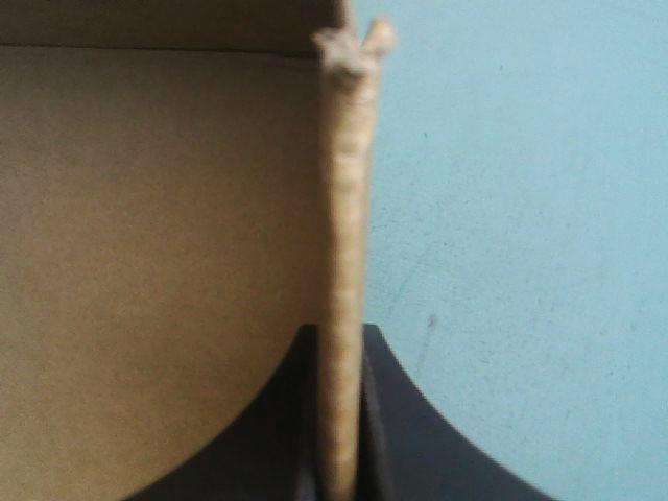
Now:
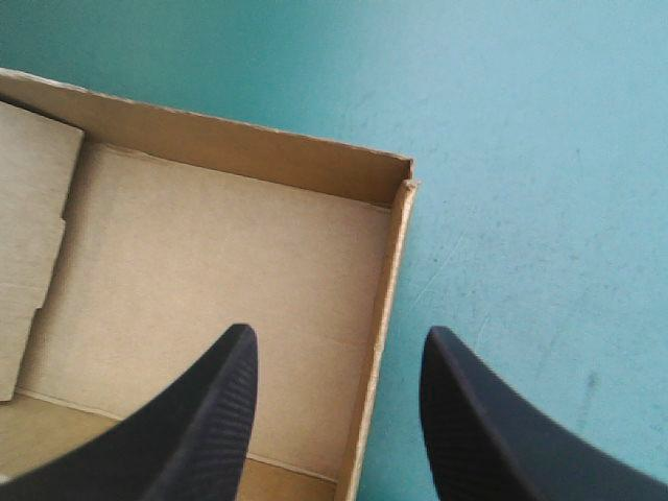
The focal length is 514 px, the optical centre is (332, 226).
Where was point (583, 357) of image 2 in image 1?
[425, 302]
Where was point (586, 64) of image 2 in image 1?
[434, 61]
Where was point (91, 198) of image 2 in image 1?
out of view
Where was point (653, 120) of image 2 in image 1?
[486, 110]
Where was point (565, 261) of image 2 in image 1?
[413, 222]
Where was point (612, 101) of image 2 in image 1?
[454, 93]
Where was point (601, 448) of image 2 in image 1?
[438, 378]
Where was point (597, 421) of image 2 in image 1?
[435, 355]
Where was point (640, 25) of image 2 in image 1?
[478, 33]
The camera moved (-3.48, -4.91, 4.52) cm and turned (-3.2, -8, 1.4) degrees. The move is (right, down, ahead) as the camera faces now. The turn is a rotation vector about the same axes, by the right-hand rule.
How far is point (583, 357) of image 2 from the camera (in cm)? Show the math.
Match in image 1: (425, 302)
Lens distortion: small
Corrected for the turn = (425, 302) rotated by (3.2, 8, -1.4) degrees = (502, 272)
Shift in y = 272 - 357 = -85 px
Pixels from centre = 272 - 226 = 46 px
Depth = (focal length * move down - pixels from centre * move ahead) / shift = (514 * (-4.91) - 46 * 4.52) / (-85) = (-2523.74 - 207.92) / (-85) = -2731.66 / (-85) = 32.1 cm
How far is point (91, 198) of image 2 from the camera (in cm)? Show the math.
Match in image 1: out of view, so can't triangulate
Depth ≈ 37.2 cm
